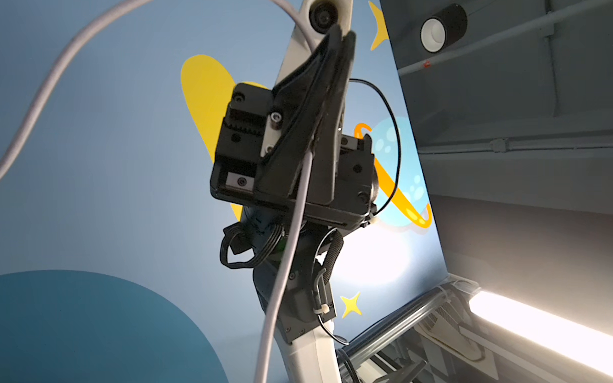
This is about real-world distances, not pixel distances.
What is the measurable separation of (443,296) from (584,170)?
4.707 feet

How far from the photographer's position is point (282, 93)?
0.216 metres

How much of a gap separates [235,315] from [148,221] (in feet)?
0.800

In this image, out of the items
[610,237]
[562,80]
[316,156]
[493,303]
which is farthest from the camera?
[562,80]

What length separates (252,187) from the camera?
0.735ft

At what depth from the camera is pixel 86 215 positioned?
508 mm

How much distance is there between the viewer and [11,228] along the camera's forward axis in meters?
0.464

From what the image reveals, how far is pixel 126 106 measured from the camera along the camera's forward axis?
524mm

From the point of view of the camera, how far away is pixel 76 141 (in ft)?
1.629

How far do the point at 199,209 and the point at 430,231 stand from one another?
53.1 centimetres

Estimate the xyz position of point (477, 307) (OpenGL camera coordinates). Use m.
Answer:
(0.354, -0.235, -0.740)

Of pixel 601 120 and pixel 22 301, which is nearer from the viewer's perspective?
pixel 22 301

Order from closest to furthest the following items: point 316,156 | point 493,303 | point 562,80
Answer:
point 316,156 < point 493,303 < point 562,80

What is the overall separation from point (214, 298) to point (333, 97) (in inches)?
21.19

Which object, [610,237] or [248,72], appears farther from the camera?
[610,237]

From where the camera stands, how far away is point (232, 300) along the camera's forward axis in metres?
0.632

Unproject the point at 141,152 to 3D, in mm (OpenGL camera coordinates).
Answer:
(-276, 58, -538)

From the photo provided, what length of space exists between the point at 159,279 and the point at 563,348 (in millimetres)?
707

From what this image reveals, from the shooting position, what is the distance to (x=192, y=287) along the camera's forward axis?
23.46 inches

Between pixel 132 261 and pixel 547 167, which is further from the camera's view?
pixel 547 167

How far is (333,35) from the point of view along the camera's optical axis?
166 millimetres

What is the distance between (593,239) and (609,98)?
636mm

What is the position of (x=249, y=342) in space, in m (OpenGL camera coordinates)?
(-0.121, -0.298, -0.658)
